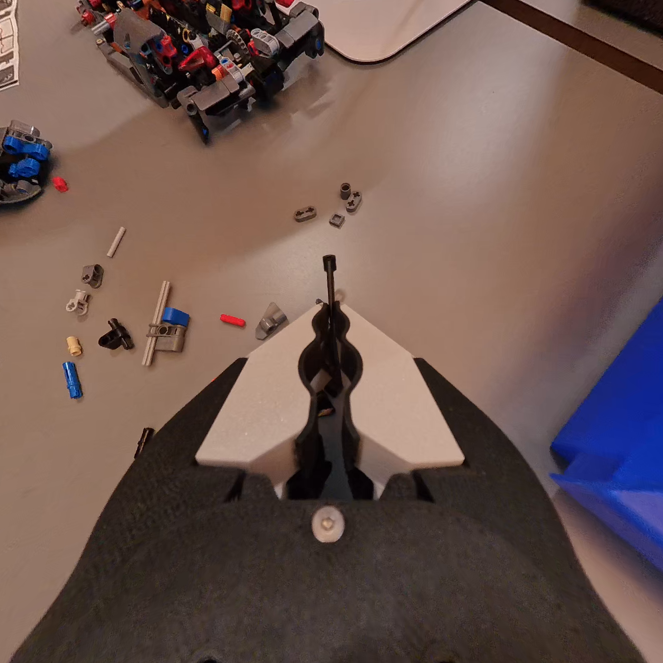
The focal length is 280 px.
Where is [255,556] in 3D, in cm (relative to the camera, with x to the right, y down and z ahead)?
(-1.2, 3.7, 4.5)

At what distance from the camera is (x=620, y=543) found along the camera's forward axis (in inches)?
4.92

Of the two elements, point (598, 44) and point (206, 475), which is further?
point (598, 44)

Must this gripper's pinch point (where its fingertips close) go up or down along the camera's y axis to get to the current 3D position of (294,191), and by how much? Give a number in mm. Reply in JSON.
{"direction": "up", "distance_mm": 85}

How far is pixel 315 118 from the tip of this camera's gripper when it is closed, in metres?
0.164

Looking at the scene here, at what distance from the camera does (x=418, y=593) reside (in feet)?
0.137

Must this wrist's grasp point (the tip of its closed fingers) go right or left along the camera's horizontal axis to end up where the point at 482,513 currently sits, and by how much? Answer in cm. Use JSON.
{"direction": "right", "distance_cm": 2.9}

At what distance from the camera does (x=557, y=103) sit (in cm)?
19.8

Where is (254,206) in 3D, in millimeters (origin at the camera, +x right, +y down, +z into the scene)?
(-55, -89, 198)

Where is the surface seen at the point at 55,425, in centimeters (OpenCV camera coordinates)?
(-16.4, 5.6, 16.6)

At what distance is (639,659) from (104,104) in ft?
1.313

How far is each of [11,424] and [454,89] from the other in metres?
0.376

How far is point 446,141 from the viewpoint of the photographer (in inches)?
7.81

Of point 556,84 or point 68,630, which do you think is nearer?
point 68,630

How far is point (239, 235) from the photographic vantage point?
193mm

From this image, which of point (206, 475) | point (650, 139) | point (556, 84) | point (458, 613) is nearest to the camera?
point (458, 613)

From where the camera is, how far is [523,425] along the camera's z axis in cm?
14.3

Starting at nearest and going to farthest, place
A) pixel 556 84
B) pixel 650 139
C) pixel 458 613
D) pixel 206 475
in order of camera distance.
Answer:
1. pixel 458 613
2. pixel 206 475
3. pixel 650 139
4. pixel 556 84

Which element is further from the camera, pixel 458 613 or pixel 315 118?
pixel 315 118

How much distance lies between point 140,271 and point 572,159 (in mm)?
300

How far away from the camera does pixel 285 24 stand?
0.198 m

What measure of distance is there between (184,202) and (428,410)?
22.1 centimetres

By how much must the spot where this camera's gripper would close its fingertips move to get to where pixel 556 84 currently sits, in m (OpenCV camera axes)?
(0.164, -0.166, 0.050)

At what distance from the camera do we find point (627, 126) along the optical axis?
0.613 ft

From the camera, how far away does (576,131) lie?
19.0 centimetres

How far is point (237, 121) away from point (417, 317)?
0.212 metres

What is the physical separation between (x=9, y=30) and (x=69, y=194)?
253 mm
